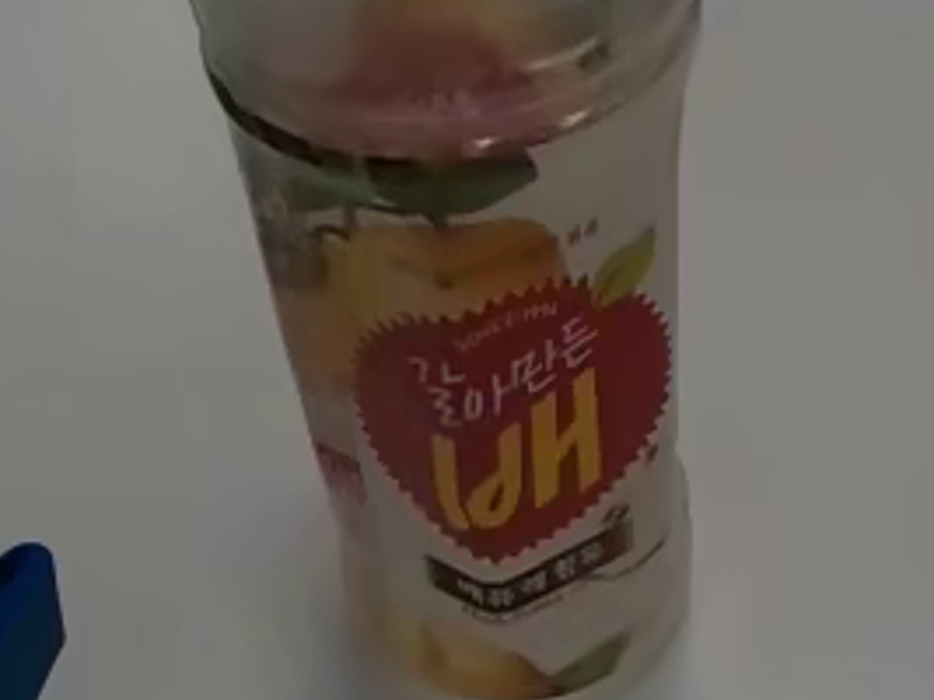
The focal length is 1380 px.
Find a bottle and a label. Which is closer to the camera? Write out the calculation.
Bottle: pixel (449, 19), depth ≈ 15.7 cm
Label: pixel (487, 400), depth ≈ 19.1 cm
Depths: 15.7 < 19.1
Closer to the camera: bottle
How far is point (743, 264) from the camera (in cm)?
33.9
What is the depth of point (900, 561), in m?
0.274
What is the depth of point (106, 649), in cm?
26.3
